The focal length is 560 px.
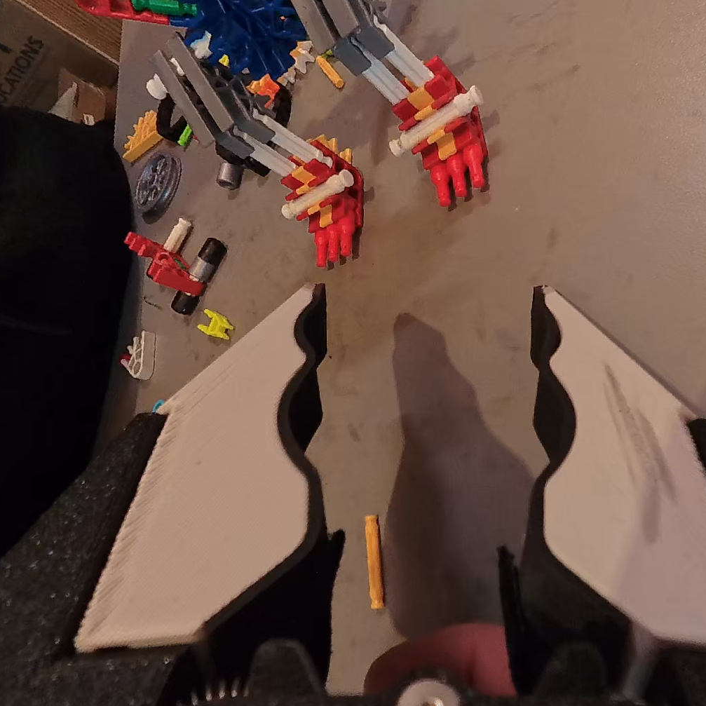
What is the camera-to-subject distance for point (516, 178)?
16.6 centimetres

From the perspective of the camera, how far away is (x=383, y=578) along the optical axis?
165 millimetres

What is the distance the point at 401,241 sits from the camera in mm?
195

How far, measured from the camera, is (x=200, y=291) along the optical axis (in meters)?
0.278
